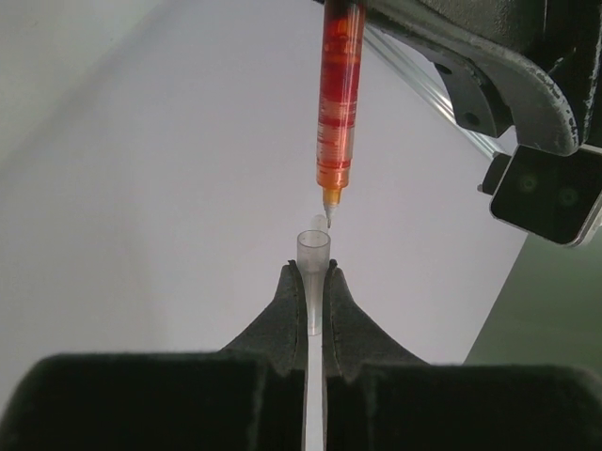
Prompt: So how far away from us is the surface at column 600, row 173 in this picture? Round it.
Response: about 0.17 m

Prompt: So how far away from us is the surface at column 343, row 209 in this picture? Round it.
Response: about 0.83 m

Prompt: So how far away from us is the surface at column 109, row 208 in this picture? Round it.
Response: about 0.72 m

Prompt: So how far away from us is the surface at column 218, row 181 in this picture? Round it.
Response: about 0.78 m

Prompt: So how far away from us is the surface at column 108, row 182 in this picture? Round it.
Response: about 0.73 m

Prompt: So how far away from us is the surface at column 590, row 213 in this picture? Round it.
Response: about 0.17 m

